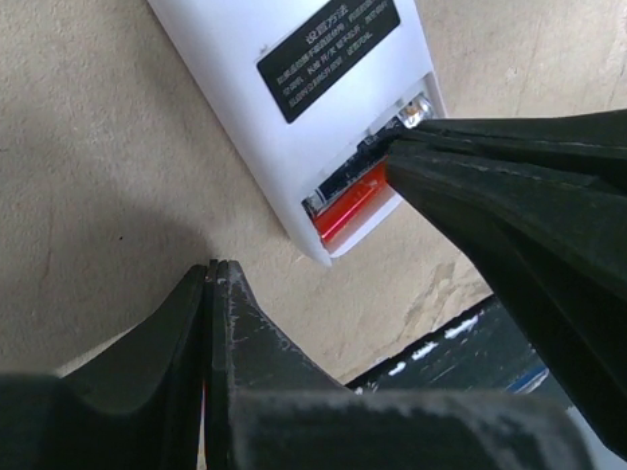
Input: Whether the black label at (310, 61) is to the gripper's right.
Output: yes
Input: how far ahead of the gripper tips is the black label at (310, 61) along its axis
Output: 19mm
